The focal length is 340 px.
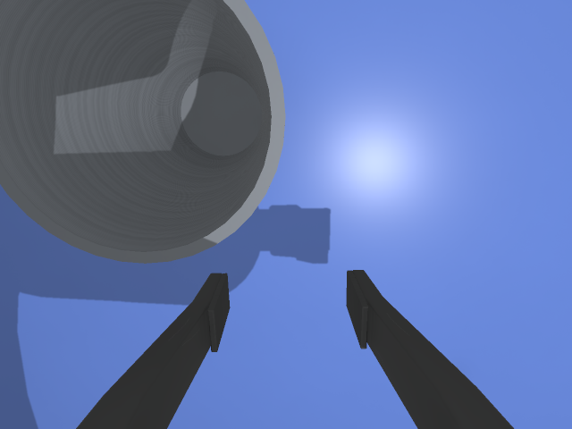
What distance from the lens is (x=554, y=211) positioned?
195 millimetres

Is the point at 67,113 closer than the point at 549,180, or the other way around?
the point at 67,113

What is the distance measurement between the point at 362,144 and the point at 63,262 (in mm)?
188

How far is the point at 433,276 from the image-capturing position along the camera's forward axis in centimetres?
20.7

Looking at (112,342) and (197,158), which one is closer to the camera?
(197,158)

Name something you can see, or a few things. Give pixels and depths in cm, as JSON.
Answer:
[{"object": "cup", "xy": [138, 121], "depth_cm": 13.7}]

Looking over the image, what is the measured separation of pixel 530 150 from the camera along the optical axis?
18.6 cm

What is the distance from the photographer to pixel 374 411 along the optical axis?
9.29 inches

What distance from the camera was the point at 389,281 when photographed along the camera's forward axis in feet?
0.683

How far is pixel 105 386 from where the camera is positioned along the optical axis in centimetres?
23.2

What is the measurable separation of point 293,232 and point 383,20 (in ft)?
0.389

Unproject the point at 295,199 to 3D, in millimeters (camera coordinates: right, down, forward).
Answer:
(5, -8, 194)

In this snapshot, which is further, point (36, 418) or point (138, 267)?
point (36, 418)

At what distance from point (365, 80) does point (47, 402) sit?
0.291 meters

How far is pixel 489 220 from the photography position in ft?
0.646

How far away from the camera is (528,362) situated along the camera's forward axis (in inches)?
8.81

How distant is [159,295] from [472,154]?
0.652ft

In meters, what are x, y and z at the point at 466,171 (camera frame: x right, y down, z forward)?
(0.099, -0.024, 0.189)
